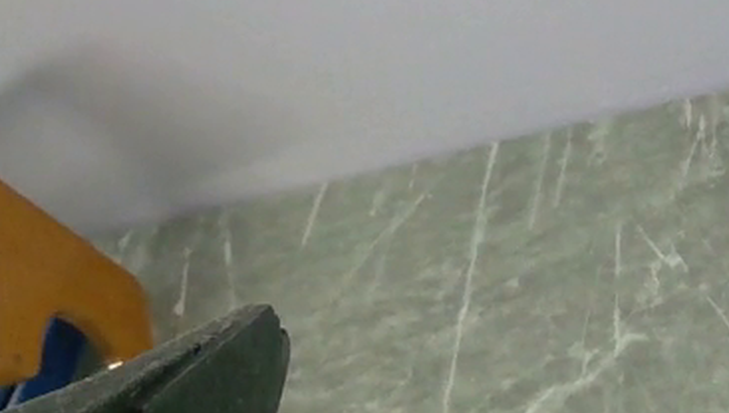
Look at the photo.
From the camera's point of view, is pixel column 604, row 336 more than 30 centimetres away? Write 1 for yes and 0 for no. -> 1
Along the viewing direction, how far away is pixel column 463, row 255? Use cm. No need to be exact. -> 67 centimetres.
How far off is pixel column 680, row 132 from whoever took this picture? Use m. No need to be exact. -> 0.65 metres.
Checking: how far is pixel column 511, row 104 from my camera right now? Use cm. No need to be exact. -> 69 centimetres.
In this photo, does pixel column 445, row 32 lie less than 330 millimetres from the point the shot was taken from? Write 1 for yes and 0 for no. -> 0
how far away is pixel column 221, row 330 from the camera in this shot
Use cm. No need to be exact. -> 14 centimetres.
